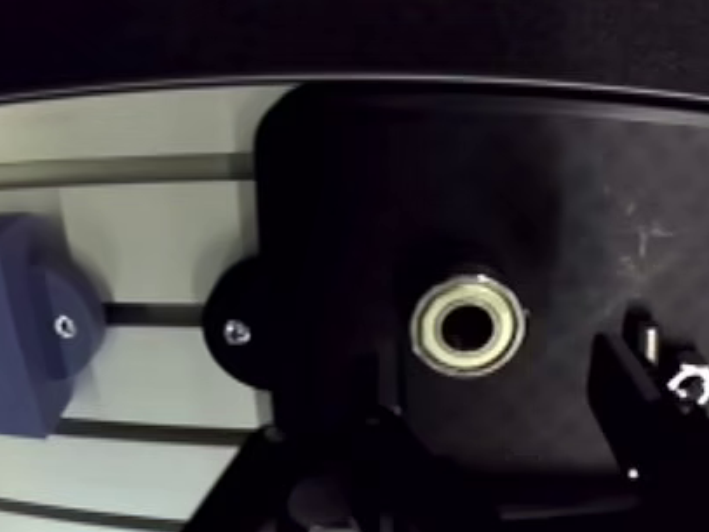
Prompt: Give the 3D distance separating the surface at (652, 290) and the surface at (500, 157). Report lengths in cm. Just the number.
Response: 6.8

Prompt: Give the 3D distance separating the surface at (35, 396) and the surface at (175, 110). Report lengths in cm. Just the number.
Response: 10.6

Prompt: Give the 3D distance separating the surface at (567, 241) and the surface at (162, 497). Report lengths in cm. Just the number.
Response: 18.2

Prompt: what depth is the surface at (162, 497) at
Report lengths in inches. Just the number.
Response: 9.9

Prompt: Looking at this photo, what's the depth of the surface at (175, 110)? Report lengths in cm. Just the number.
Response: 19.0

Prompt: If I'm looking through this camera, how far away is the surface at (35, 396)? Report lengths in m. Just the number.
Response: 0.205

